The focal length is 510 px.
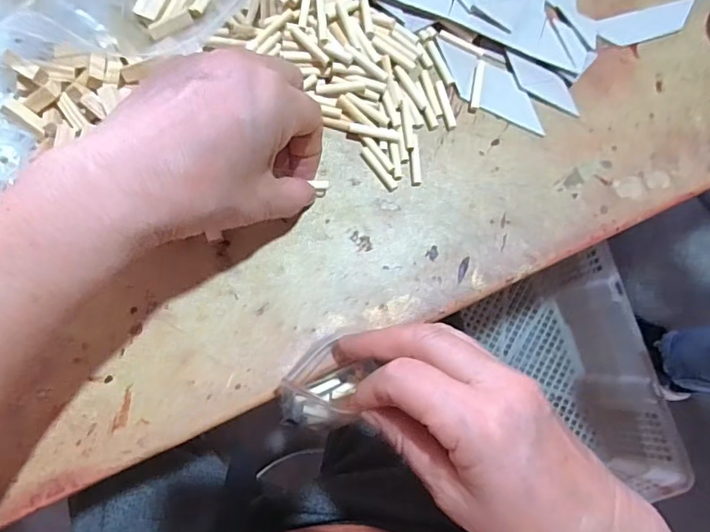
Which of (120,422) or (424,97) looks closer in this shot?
(120,422)

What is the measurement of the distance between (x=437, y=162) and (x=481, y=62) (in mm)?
70

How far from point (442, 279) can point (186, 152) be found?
0.526 ft

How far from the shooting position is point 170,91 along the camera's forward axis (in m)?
0.221

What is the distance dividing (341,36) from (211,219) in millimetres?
155

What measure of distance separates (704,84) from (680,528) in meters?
1.266

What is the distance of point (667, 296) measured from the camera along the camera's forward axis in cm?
110.5

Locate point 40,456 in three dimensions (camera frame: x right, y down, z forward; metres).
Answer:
(-0.168, 0.102, 0.254)

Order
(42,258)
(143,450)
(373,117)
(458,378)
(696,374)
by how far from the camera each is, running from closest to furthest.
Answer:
(42,258) < (458,378) < (143,450) < (373,117) < (696,374)

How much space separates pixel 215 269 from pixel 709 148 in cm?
30.7

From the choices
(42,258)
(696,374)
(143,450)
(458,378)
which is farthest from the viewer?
(696,374)

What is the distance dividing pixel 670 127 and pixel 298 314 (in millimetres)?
255

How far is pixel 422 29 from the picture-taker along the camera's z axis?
0.334 m

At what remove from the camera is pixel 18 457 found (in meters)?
0.253

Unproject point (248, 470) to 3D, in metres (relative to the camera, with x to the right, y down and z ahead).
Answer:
(-0.197, 0.378, 0.904)

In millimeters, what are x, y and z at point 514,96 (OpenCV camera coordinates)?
(97, -102, 332)

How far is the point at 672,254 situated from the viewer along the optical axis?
3.703 ft

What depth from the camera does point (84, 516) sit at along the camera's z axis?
17.07 inches

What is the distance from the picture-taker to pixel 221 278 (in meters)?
0.291

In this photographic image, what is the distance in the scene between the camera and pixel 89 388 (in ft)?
0.876

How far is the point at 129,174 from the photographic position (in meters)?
0.196

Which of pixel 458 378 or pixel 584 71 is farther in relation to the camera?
pixel 584 71
